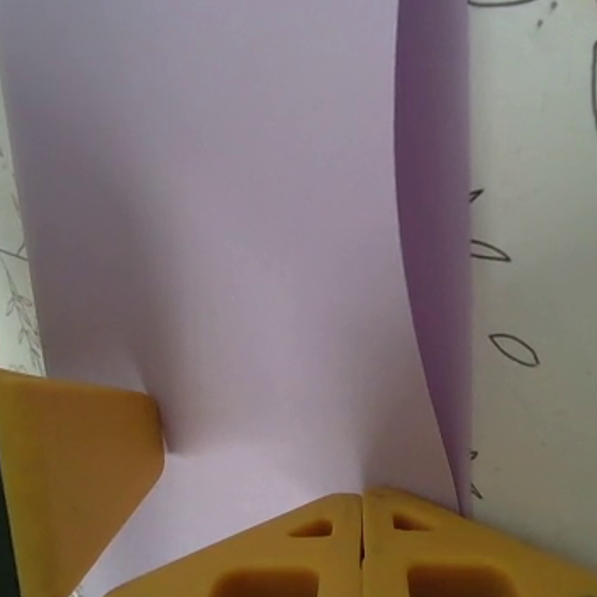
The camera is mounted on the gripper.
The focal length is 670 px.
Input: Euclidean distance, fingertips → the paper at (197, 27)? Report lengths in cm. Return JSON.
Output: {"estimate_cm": 7.5}
